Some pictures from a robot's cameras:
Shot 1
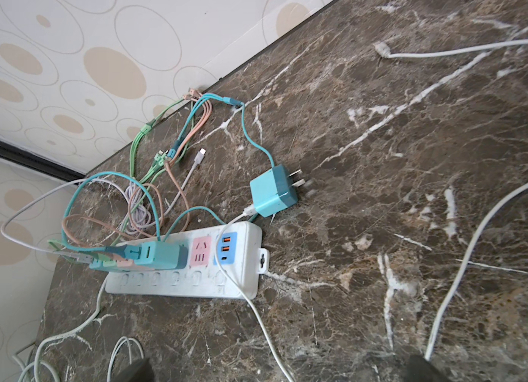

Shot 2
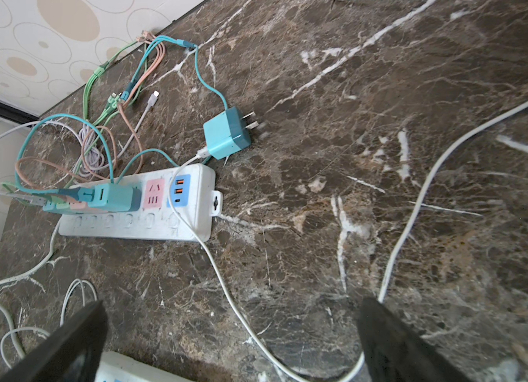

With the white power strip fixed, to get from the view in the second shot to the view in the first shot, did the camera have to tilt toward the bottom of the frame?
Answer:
No
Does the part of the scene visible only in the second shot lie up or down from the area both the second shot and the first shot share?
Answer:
Down
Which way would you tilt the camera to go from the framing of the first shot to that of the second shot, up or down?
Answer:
Down
